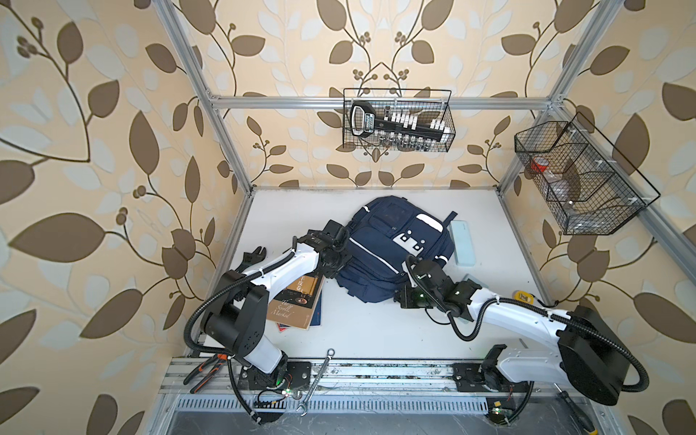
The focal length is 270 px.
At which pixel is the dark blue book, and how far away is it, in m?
(317, 315), 0.851 m
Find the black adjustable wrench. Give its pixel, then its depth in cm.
(258, 255), 99.9 cm
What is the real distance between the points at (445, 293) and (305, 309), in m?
0.439
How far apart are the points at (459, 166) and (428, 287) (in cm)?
69.5
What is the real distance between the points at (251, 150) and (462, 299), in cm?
97.5
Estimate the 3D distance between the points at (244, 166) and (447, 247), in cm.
92.1
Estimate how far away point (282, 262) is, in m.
0.534
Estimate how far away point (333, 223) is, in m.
0.725
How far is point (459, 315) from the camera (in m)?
0.608
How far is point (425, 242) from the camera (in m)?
0.977
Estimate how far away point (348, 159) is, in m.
1.142
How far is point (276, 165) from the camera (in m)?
1.165
